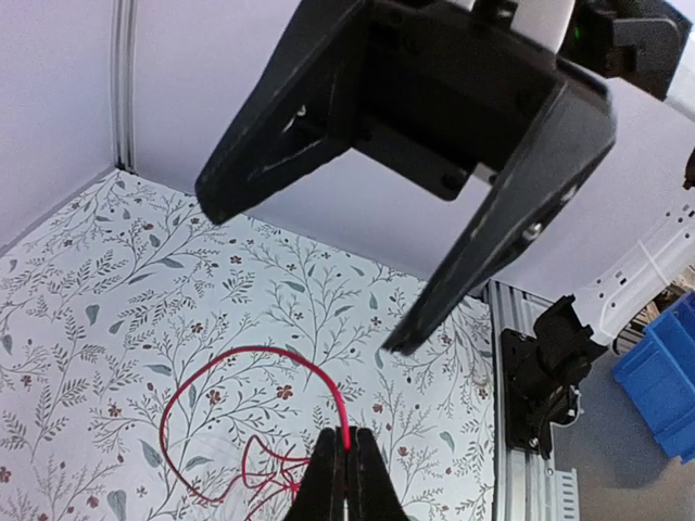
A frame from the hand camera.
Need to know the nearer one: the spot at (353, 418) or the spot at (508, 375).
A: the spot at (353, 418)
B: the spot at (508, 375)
A
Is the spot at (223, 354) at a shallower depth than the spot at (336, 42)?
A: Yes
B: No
B
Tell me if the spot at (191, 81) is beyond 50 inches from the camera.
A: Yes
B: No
B
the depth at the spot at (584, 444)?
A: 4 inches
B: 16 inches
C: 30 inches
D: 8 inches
B
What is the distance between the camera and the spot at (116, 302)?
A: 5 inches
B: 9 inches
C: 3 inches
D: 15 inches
D
